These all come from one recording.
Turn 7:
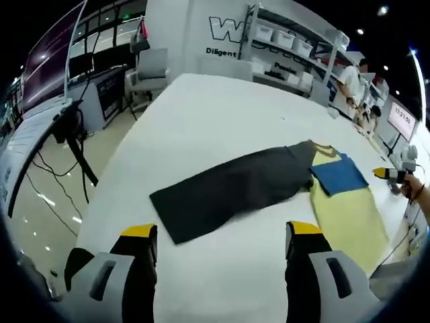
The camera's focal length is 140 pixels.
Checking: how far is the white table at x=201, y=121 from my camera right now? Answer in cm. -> 37.7
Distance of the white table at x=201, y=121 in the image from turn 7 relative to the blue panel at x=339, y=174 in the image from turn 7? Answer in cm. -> 43.1
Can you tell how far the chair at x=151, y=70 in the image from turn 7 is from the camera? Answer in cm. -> 163.3
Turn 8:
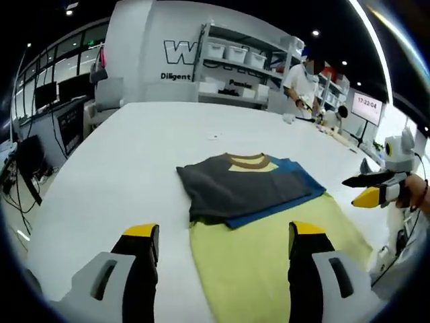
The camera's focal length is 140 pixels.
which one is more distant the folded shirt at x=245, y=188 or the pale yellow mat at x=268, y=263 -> folded shirt
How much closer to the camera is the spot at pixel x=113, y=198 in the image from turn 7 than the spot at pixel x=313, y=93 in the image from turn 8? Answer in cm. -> 102.7
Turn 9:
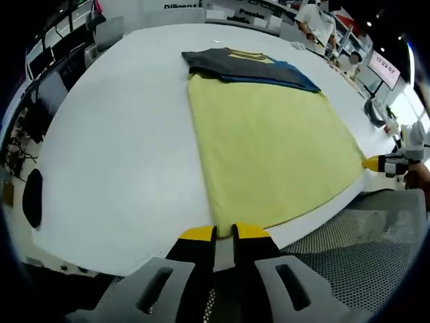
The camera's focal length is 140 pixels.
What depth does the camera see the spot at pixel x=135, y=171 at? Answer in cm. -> 13.5
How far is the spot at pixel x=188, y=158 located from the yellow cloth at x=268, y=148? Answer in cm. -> 10.0
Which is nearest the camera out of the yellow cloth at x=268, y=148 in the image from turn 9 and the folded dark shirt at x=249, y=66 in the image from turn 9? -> yellow cloth
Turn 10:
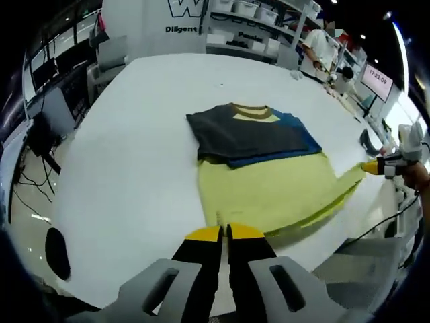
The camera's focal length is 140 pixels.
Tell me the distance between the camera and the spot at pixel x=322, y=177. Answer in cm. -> 28.5
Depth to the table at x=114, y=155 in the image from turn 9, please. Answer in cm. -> 13.9
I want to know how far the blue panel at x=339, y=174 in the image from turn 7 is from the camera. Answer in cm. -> 30.4
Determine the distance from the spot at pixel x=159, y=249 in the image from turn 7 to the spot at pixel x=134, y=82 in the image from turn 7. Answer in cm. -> 223.2
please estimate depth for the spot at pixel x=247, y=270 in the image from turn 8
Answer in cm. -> 14.5
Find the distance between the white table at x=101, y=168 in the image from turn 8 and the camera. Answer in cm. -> 25.0
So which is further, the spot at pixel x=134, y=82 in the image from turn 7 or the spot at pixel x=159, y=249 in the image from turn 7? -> spot at pixel x=134, y=82 in the image from turn 7
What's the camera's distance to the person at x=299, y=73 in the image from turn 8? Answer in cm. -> 112.0
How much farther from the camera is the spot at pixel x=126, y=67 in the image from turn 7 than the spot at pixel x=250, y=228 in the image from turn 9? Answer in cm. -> 131.7
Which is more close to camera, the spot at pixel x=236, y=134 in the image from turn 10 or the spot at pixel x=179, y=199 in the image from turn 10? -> spot at pixel x=179, y=199 in the image from turn 10
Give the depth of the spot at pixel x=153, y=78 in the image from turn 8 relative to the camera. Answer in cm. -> 200.4
